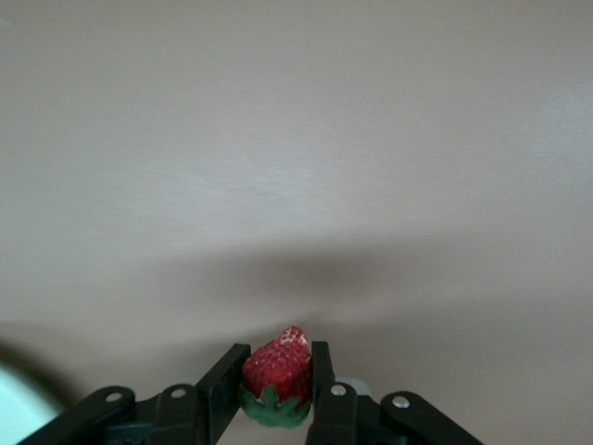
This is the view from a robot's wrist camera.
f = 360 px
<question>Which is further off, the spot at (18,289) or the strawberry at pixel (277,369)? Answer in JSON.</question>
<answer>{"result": "spot at (18,289)"}</answer>
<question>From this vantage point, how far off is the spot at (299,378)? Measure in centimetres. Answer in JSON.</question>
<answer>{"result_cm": 13.9}</answer>
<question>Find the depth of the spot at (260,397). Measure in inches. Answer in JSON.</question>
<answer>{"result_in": 5.3}</answer>
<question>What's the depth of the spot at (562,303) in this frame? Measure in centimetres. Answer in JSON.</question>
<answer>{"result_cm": 21.1}</answer>
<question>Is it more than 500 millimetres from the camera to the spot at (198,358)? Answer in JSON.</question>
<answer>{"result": false}</answer>
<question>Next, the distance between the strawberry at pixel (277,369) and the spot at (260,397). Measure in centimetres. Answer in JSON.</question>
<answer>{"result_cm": 1.1}</answer>
